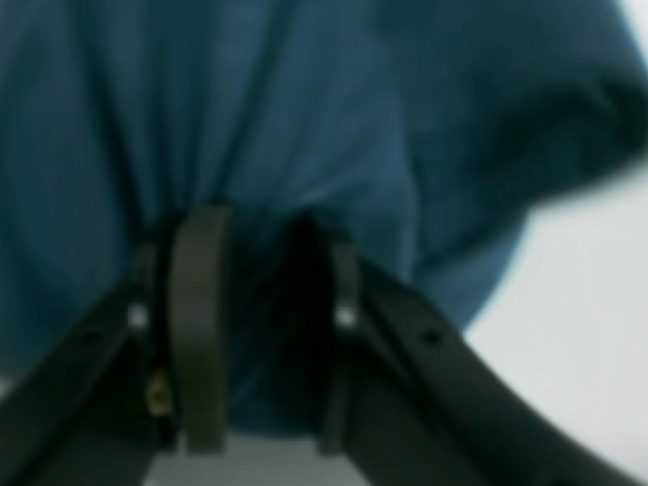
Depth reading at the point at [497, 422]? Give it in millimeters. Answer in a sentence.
The range from the camera to the point at [497, 422] is 67 mm.
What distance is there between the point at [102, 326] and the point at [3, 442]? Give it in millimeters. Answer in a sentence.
In the real scene, the point at [102, 326] and the point at [3, 442] are separated by 26 mm, point to point.
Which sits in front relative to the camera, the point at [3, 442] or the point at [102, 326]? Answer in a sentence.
Comparing how far the point at [3, 442] and the point at [102, 326] are from the camera, the nearer is the point at [3, 442].
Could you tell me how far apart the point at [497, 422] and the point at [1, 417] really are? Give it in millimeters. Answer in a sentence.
distance from the point at [497, 422] to the point at [1, 417] is roughly 58 mm
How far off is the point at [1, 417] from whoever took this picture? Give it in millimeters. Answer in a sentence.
Measured from the camera, the point at [1, 417] is 63 mm away.
